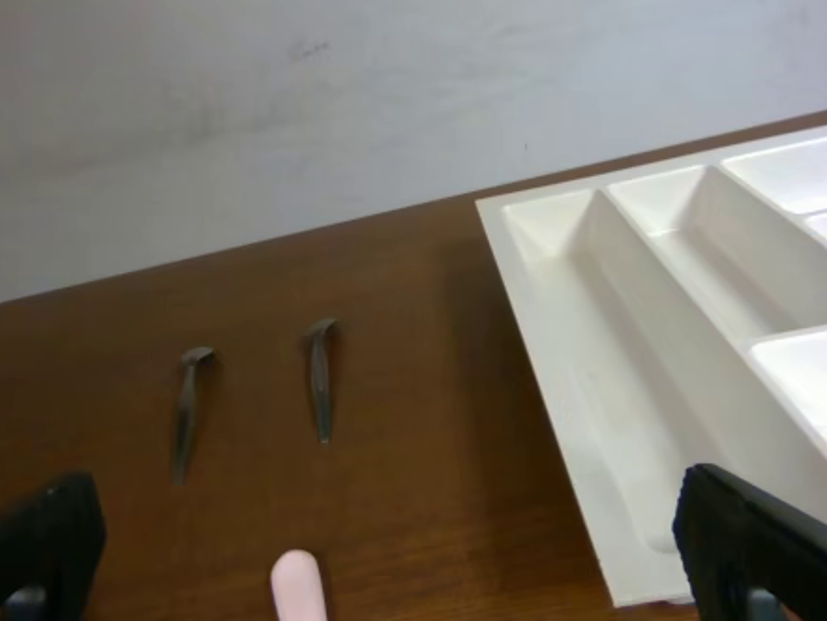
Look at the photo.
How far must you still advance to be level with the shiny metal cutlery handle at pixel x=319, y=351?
29.9 cm
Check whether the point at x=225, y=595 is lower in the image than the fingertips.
Yes
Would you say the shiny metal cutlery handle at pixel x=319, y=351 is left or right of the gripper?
Left
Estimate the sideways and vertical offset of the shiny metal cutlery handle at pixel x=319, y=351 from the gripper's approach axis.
Left 5.3 cm, down 16.2 cm
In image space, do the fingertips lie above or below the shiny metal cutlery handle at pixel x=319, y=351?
Below
